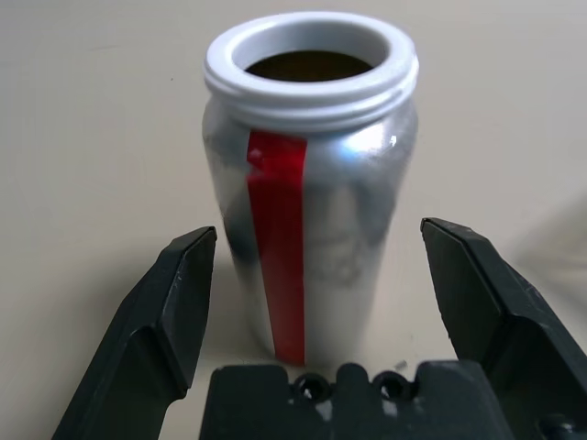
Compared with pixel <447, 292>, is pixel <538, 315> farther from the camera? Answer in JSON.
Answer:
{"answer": false}
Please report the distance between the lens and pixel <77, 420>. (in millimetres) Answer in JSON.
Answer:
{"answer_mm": 61}
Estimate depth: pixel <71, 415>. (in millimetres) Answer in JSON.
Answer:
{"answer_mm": 61}
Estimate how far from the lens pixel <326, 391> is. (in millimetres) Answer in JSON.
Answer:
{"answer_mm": 59}
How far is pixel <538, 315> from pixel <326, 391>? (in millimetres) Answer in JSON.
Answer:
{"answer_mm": 47}
